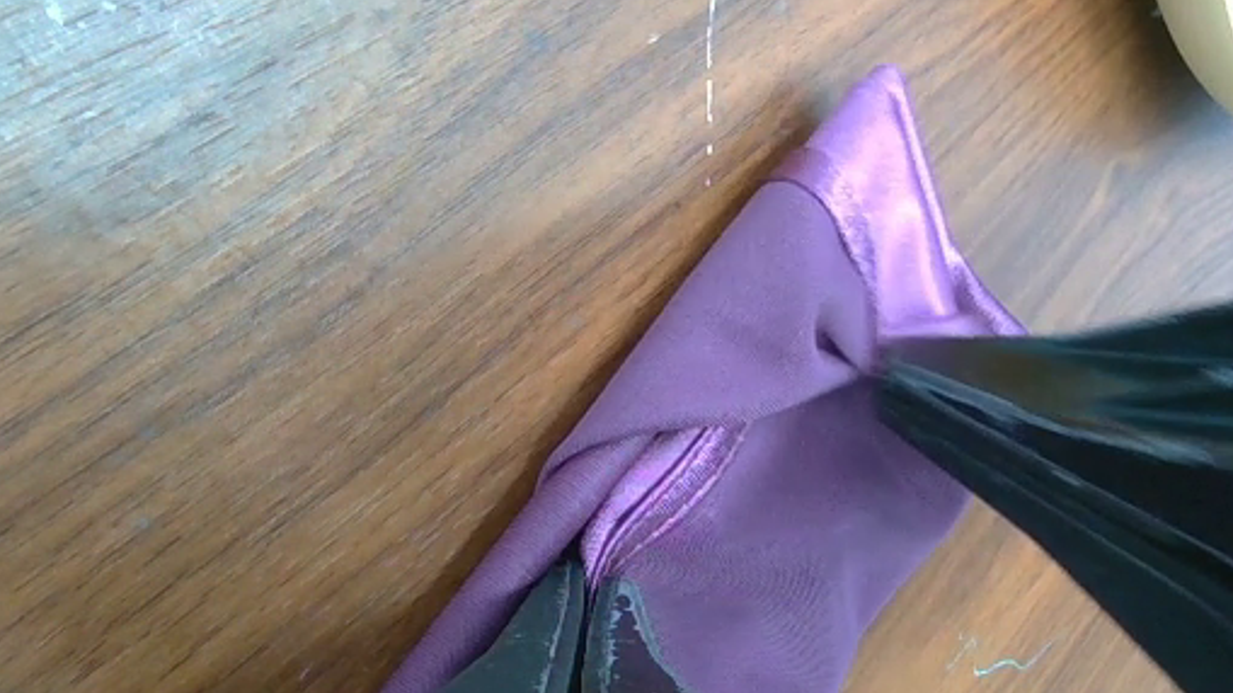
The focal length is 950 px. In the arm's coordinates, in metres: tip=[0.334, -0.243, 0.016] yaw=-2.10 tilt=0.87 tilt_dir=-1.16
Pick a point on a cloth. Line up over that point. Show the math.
Cloth: at (735, 478)
Spot straight below the gripper: (558, 579)
Gap right in the picture ≈ 0.028 m
Gap up in the picture ≈ 0.015 m
Picture right, in the arm's axes = (cos(yaw), sin(yaw)) = (cos(-2.10), sin(-2.10)) = (-0.505, -0.863)
Picture up, in the arm's axes = (-sin(yaw), cos(yaw)) = (0.863, -0.505)
Move = gap right × picture right + gap up × picture up = 0.028 × (-0.505, -0.863) + 0.015 × (0.863, -0.505) = (-0.001, -0.032) m
New position = tip + move = (0.334, -0.243) + (-0.001, -0.032) = (0.333, -0.275) m
Distance to move = √((-0.001)² + (-0.032)²) = 0.032 m
Lined up to begin with (within 0.02 m)? 0.032 ≥ 0.02, so no
